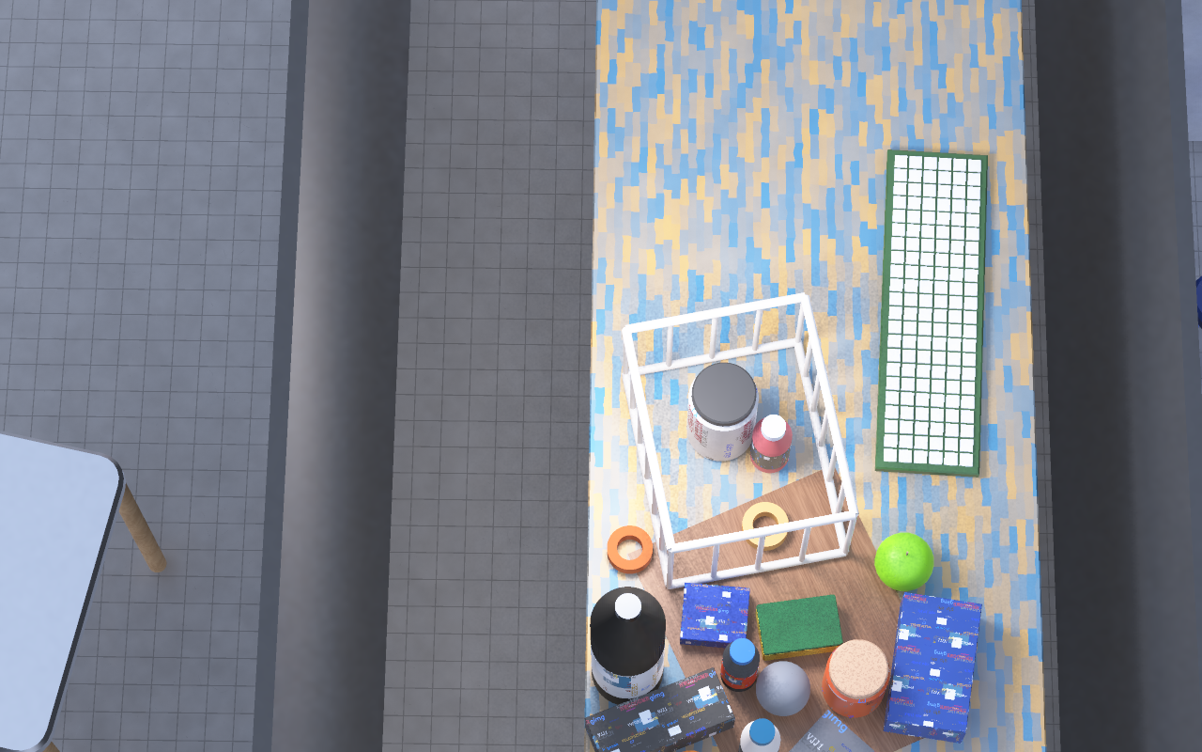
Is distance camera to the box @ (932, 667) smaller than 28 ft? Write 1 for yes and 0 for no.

1

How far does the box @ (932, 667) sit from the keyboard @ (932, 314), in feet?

1.6

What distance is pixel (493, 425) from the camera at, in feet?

15.7

